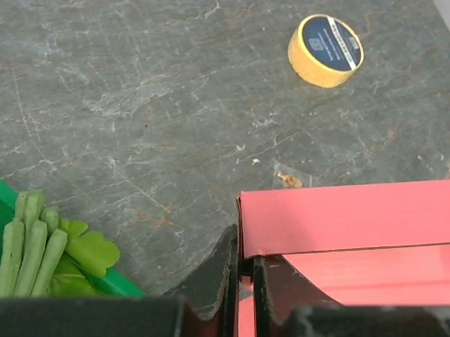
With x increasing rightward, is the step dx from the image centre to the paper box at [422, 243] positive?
yes
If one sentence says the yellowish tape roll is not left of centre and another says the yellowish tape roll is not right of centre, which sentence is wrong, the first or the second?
the second
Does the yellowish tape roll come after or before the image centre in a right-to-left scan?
before
